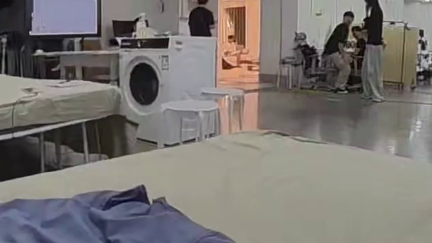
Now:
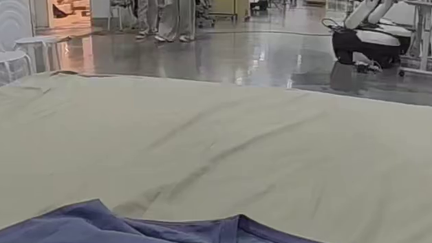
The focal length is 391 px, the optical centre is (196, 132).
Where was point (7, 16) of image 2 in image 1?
[191, 64]
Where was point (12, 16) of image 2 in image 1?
[196, 65]
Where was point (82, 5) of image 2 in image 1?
[248, 59]
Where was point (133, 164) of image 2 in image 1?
out of view
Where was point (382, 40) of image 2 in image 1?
out of view
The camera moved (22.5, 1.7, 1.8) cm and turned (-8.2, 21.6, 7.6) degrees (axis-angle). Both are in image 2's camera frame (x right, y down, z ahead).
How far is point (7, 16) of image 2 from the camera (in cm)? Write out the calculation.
In image 1: (191, 64)
Lens distortion: too large to triangulate
Depth by eye: about 268.1 cm
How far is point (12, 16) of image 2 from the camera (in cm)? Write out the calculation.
In image 1: (196, 65)
Lens distortion: too large to triangulate
Depth by eye: about 273.5 cm
